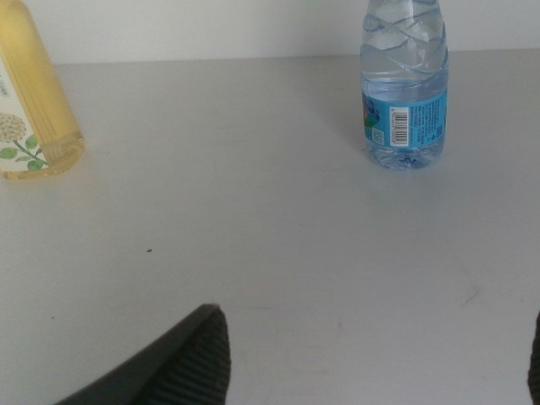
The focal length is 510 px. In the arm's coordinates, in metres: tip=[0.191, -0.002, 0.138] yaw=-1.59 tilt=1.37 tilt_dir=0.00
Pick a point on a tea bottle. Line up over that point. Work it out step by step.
Tea bottle: pixel (27, 101)
Going straight down, the gripper lands: below the image
Offset right in the image ≈ -0.264 m
Offset up in the image ≈ 0.293 m
Image right, in the arm's axes = (cos(yaw), sin(yaw)) = (cos(-1.59), sin(-1.59)) = (-0.019, -1.000)
Image up, in the arm's axes = (-sin(yaw), cos(yaw)) = (1.000, -0.019)
Move = offset right · image right + offset up · image up = -0.264 · (-0.019, -1.000) + 0.293 · (1.000, -0.019) = (0.298, 0.258) m
Goal = tip + move = (0.191, -0.002) + (0.298, 0.258) = (0.489, 0.256) m
Length of the move = √(0.298² + 0.258²) = 0.394 m
Lined up before the move (within 0.02 m)? 0.394 ≥ 0.02, so no
